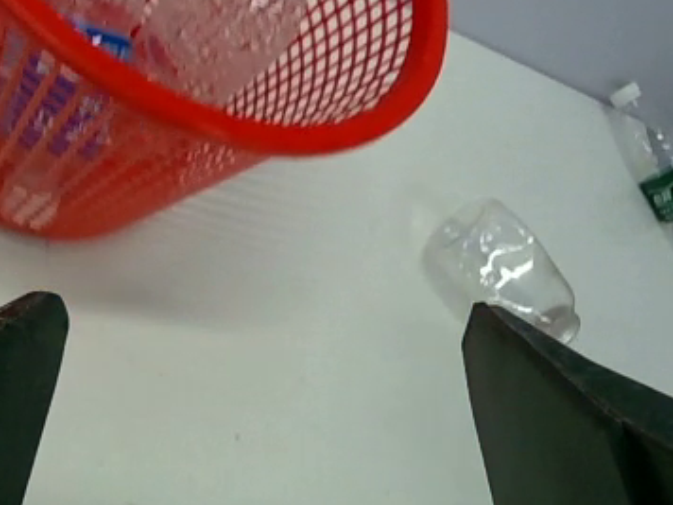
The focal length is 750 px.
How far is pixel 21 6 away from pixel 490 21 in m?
0.618

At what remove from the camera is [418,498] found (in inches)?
20.79

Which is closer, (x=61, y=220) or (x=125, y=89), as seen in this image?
(x=125, y=89)

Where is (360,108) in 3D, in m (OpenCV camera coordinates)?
(0.010, -0.064, 0.329)

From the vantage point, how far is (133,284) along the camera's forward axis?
44.5 centimetres

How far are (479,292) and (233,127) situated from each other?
43.2cm

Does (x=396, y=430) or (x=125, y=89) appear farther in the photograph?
(x=396, y=430)

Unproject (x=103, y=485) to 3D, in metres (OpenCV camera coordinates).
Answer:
(-0.126, 0.125, 0.395)

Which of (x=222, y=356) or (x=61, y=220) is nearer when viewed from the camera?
(x=61, y=220)

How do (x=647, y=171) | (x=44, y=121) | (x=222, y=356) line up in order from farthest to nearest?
(x=647, y=171)
(x=222, y=356)
(x=44, y=121)

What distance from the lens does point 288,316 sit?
1.675 ft

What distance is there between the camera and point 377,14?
38.4 centimetres

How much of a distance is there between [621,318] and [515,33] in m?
0.313

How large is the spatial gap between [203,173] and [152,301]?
152 millimetres

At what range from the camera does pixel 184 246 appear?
477 mm

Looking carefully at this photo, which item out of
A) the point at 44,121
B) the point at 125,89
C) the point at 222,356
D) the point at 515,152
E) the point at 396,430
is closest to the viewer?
the point at 125,89

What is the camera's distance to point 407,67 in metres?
0.332

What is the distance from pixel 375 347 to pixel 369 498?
0.350 feet

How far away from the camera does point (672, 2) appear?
758 millimetres

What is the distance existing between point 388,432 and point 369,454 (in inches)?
1.00

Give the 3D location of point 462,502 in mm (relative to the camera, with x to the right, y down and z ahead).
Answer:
(91, 182, 552)

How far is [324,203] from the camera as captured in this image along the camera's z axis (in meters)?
0.568

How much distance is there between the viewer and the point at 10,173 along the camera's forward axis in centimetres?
33.4
